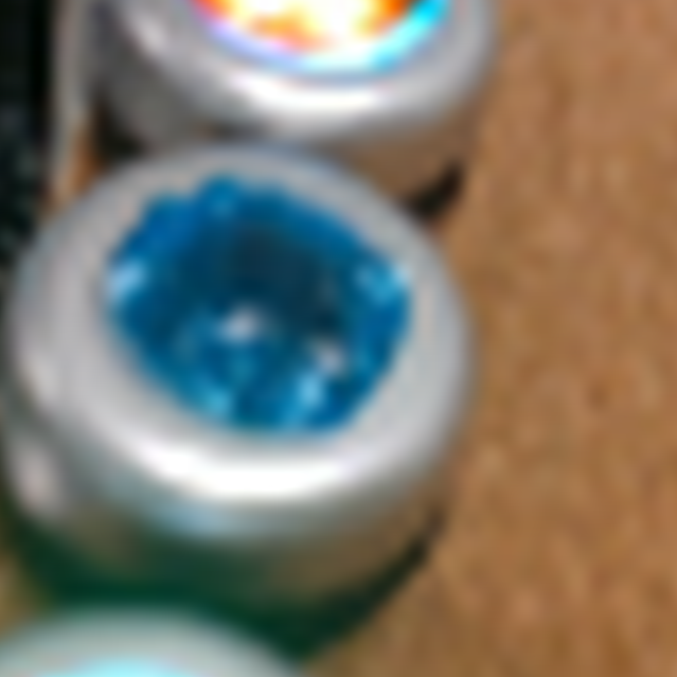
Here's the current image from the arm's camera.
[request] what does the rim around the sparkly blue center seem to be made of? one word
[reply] Metal
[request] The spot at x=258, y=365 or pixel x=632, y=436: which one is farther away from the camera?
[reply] pixel x=632, y=436
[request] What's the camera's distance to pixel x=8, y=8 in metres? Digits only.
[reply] 2.124
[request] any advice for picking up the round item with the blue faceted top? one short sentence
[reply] Grip it gently by its sides and avoid scratching the blue top.
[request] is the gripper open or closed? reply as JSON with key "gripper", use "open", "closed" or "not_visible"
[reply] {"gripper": "not_visible"}
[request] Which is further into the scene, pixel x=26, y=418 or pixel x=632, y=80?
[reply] pixel x=632, y=80
